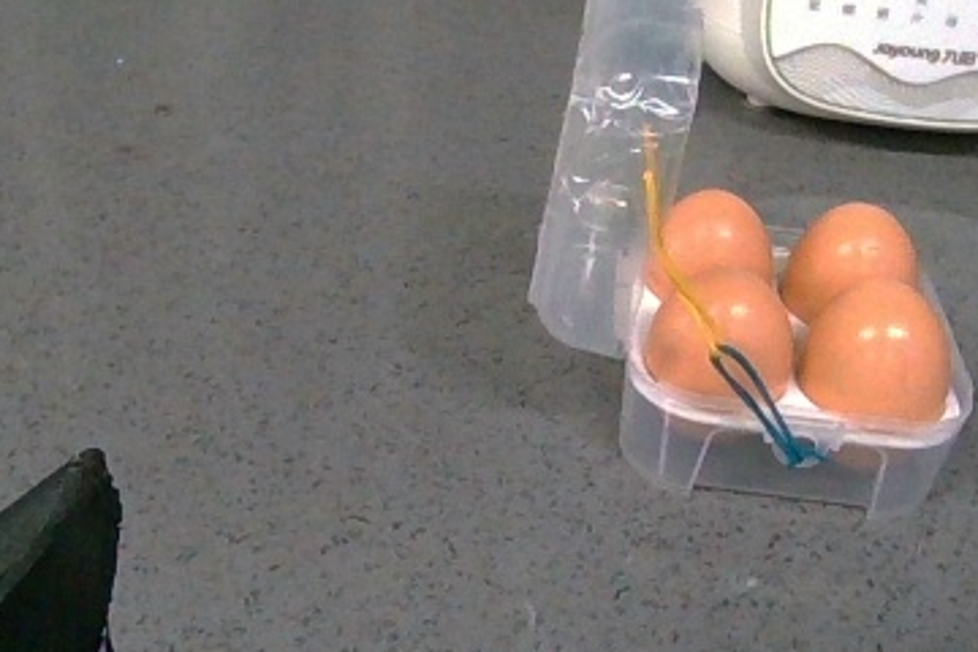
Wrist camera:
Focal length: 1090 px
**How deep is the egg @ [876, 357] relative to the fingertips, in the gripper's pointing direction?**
17.4 cm

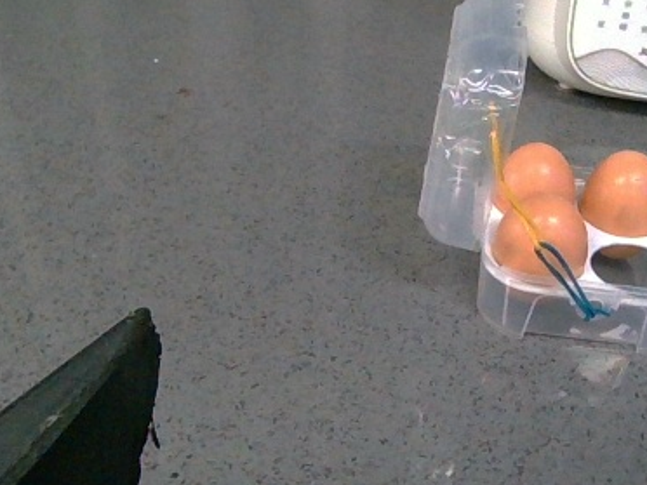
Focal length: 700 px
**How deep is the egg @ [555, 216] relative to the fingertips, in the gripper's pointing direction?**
18.4 cm

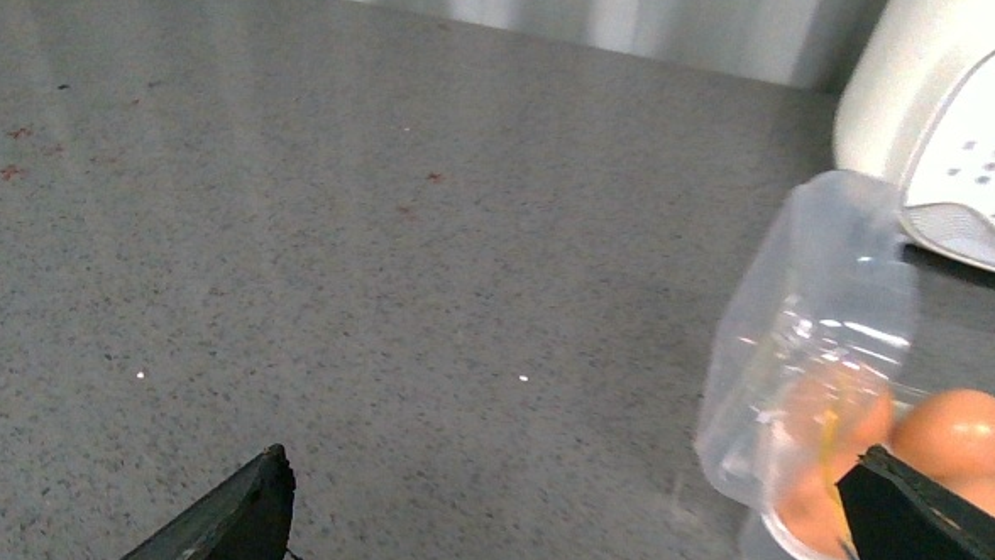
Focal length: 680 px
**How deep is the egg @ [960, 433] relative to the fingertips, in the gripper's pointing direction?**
12.5 cm

